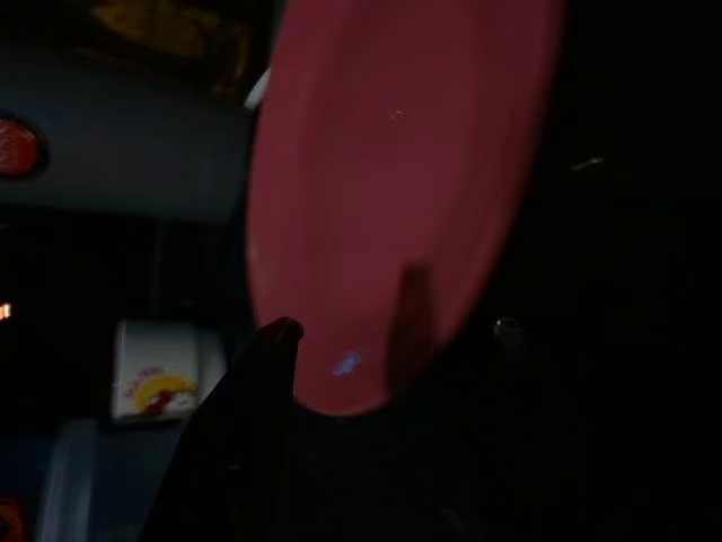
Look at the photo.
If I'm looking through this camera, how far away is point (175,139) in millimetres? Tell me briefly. Approximately 358mm.
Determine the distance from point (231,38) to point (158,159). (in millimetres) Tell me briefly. Roughly 142mm in a straight line.
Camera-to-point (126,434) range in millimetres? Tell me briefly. Depth: 375mm.
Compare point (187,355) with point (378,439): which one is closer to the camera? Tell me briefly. Point (378,439) is nearer the lens.
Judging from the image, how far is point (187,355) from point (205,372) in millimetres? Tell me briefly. It's about 20mm.
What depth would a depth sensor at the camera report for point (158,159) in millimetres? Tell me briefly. 354mm from the camera.
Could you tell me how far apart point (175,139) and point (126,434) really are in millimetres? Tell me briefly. About 241mm.
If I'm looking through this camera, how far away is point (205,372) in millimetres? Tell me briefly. The depth is 378mm.
